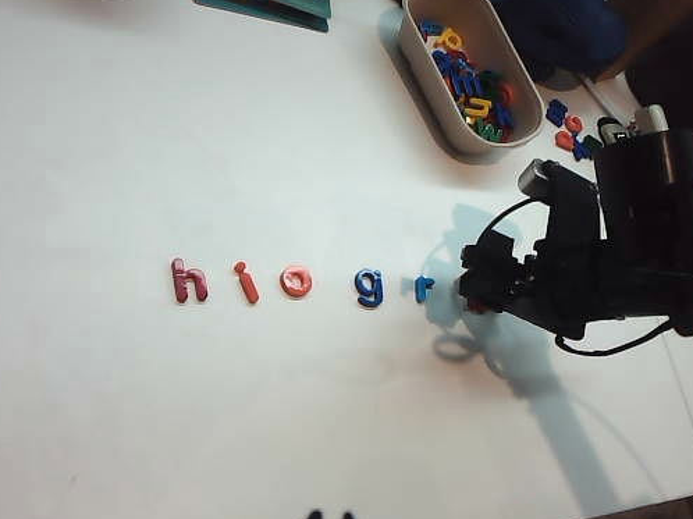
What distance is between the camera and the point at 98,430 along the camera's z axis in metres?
0.40

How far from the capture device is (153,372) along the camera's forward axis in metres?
0.43

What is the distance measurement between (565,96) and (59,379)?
63.9 centimetres

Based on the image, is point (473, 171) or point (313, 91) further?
point (473, 171)

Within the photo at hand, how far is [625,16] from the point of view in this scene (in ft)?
2.45

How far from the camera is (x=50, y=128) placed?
0.47m

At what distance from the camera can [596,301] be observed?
421mm

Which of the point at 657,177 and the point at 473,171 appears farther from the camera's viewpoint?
the point at 473,171

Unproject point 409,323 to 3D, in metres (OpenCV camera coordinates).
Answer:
(0.053, 0.054, 0.528)

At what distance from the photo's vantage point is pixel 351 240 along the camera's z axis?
540 millimetres

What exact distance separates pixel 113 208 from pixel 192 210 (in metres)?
0.06

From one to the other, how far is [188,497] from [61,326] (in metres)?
0.14

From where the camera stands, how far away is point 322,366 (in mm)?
478

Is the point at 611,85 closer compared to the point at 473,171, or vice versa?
the point at 473,171

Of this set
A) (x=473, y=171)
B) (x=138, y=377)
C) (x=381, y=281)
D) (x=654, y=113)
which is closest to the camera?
(x=138, y=377)

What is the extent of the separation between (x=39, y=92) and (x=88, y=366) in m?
0.21

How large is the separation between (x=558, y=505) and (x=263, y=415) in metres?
0.26

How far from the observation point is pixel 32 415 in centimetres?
38.7

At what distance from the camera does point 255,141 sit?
54.1 cm

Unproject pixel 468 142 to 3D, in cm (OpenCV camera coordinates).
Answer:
(11.9, -11.4, 61.2)

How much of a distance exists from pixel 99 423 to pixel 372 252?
249 mm

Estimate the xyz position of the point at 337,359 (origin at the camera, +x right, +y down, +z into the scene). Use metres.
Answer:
(-0.007, 0.077, 0.485)

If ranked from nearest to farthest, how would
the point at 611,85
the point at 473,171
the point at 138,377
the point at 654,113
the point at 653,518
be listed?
the point at 138,377
the point at 473,171
the point at 654,113
the point at 611,85
the point at 653,518
